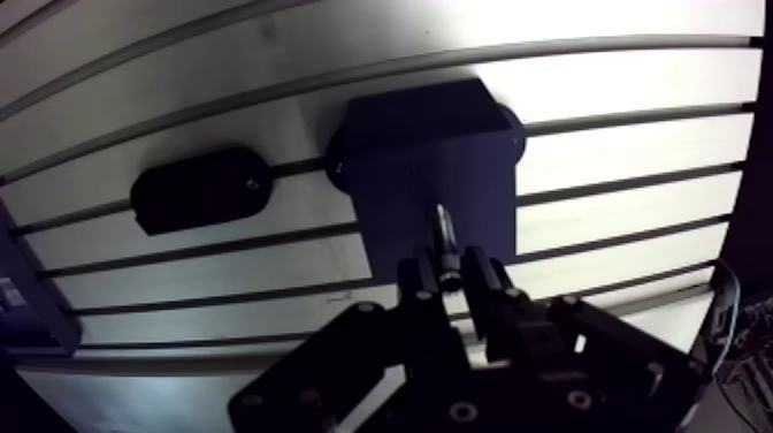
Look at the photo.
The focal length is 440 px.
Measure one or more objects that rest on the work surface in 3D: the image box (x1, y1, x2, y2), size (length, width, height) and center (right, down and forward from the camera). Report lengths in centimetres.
1. black plastic part: [131, 147, 273, 235]; [9.7, 4.0, 2.3]; [-11.8, -1.6, 26.0] cm

